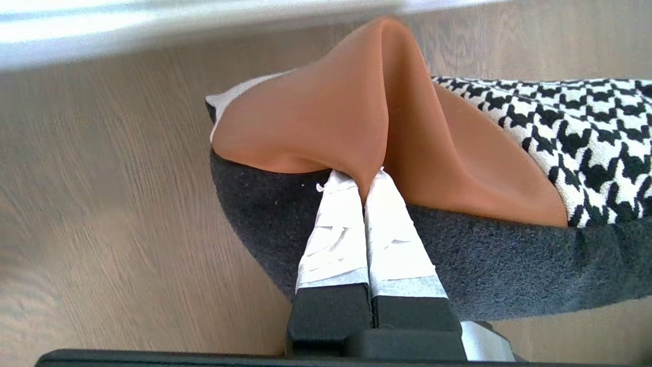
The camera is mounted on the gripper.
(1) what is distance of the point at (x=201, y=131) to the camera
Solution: About 487 mm from the camera.
